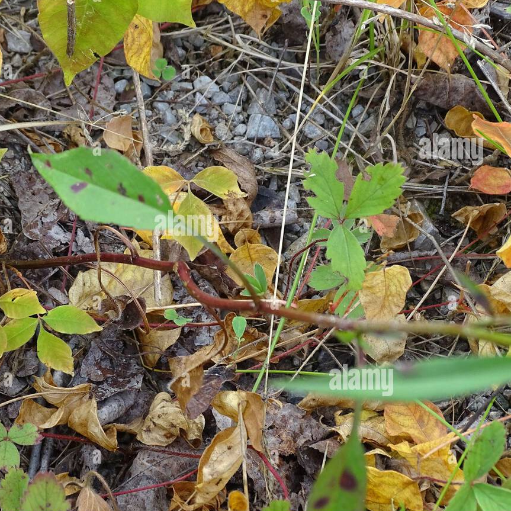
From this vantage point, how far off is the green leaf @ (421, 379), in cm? 27.5 centimetres
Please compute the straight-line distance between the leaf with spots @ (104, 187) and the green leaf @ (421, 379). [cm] 15.5 centimetres
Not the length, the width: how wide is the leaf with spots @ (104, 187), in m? 0.031 metres
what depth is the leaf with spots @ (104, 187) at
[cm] 34.2 centimetres
